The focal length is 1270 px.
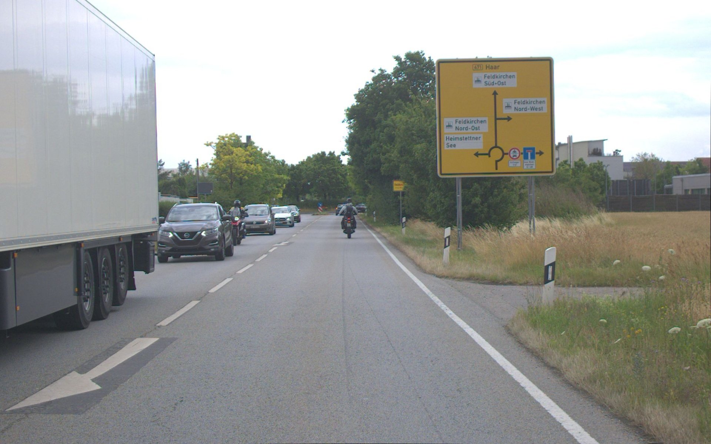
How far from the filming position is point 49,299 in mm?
13159

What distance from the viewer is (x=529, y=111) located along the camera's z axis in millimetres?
37712

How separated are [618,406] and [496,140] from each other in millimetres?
28765

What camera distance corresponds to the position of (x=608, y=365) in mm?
10841

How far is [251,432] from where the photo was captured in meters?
8.32

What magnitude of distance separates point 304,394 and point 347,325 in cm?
566

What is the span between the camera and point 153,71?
19.8 m

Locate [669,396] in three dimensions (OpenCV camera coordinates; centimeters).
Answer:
(229, 129, 920)

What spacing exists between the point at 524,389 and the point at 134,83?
31.1 feet

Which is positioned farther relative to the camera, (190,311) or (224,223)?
(224,223)

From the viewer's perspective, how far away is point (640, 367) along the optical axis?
1062 centimetres

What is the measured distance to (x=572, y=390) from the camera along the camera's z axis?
10.3m

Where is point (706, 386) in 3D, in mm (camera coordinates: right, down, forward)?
(2613, 1248, 9400)

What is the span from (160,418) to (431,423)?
191cm

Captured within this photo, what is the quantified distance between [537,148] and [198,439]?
30.5 m

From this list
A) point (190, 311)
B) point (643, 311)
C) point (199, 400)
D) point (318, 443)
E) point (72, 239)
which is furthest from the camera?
point (190, 311)

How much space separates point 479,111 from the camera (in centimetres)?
3772

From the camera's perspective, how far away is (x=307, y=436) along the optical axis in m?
8.16

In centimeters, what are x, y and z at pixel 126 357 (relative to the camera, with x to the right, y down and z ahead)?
(-221, 136, 1237)

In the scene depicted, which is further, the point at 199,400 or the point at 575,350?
the point at 575,350

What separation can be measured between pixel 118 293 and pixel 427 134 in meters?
30.9

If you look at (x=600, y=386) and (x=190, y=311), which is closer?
(x=600, y=386)

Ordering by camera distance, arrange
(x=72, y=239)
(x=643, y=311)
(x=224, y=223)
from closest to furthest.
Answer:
(x=72, y=239)
(x=643, y=311)
(x=224, y=223)
